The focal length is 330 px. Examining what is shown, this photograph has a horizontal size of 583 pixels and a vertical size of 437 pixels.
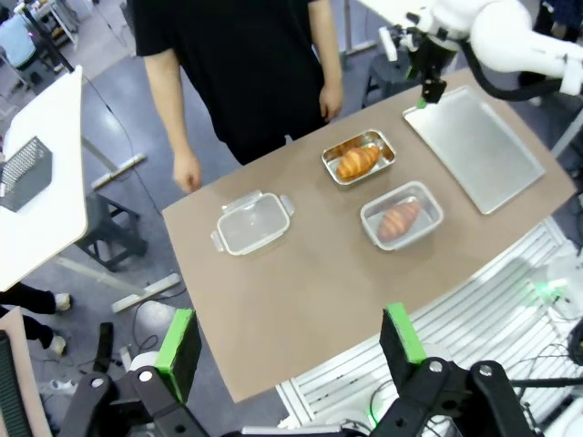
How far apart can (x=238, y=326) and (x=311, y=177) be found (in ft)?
1.49

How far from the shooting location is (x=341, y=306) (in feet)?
2.55

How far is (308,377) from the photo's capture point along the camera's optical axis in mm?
849

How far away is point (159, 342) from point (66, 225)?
96.7 cm

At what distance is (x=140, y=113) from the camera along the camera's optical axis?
2.45 m

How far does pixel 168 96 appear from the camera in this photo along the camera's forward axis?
0.77 metres

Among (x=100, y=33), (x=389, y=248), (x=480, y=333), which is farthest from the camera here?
(x=100, y=33)

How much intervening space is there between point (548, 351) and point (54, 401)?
272.1 cm

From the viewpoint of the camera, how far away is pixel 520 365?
0.74m

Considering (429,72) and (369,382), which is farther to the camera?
(369,382)

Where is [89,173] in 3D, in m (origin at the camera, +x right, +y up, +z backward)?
(-1.626, 0.404, -2.307)

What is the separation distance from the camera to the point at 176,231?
0.93 metres

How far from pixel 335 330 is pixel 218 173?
61.06 inches

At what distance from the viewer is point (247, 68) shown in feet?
2.58

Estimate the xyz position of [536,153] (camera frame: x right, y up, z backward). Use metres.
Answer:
(0.799, 0.228, -0.849)

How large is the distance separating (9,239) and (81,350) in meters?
1.03

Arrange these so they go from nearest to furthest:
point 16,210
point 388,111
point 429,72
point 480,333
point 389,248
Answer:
point 429,72, point 389,248, point 480,333, point 388,111, point 16,210

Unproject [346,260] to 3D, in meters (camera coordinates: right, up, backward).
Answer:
(0.139, -0.094, -0.819)

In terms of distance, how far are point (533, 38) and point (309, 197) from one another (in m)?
0.68

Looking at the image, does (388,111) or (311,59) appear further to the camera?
(388,111)

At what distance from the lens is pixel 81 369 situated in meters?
1.70

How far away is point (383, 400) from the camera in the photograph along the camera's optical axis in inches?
30.86

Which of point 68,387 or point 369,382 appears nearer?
point 369,382
